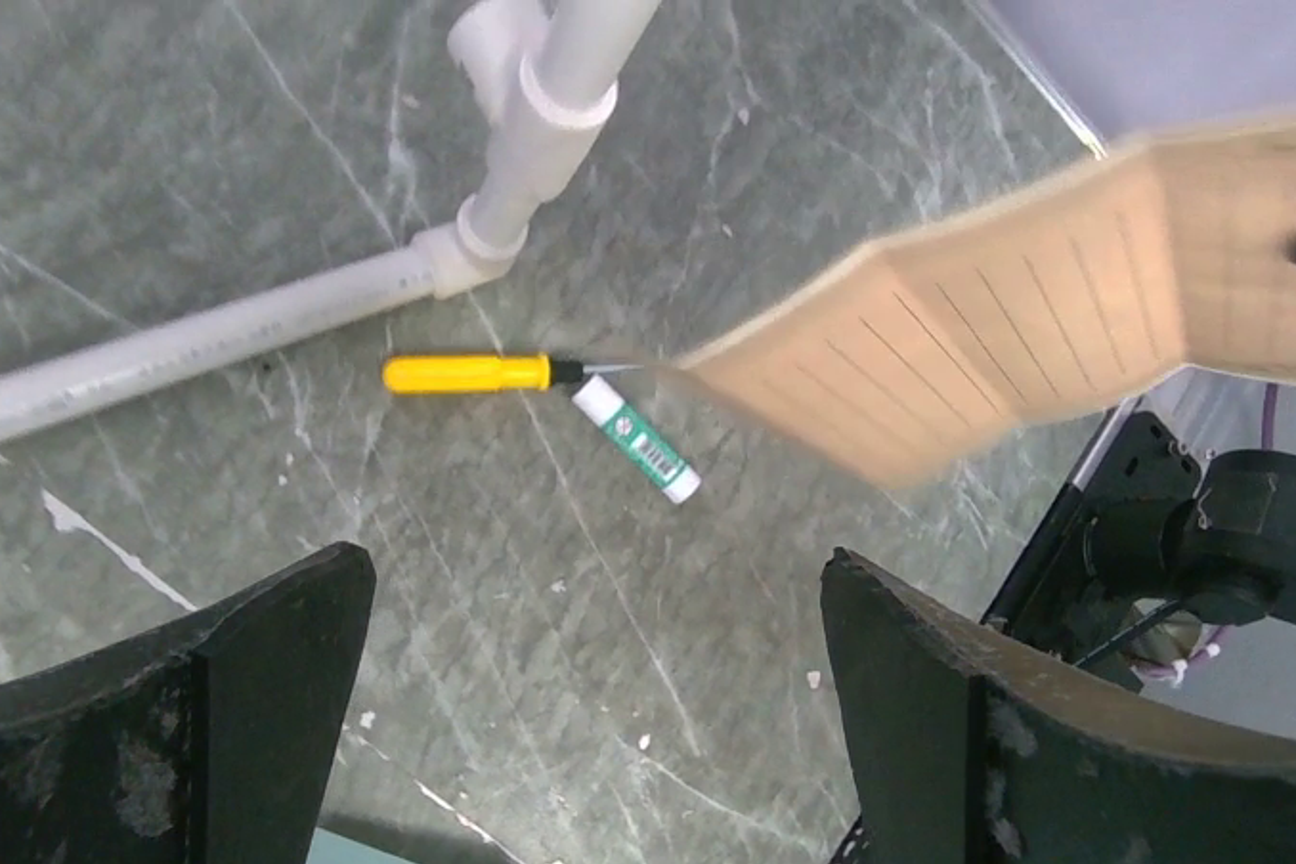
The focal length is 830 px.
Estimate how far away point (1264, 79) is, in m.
0.539
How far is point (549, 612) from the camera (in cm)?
42.9
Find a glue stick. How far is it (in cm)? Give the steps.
Position in the image: (597, 400)
Endpoints: (583, 385), (691, 493)
Span in pixels = √((691 − 583)² + (493 − 385)²) = 153 px
Physical span ≈ 8.3 cm
Distance from the camera = focal length × physical span / span in pixels = 830 × 8.3 / 153 = 45.0 cm
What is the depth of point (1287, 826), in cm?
4.8
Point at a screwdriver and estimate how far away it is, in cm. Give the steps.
Position in the image: (457, 373)
Endpoints: (383, 375), (591, 375)
Span in pixels = 591 − 383 = 208 px
Physical span ≈ 10.5 cm
Distance from the camera = focal length × physical span / span in pixels = 830 × 10.5 / 208 = 41.9 cm
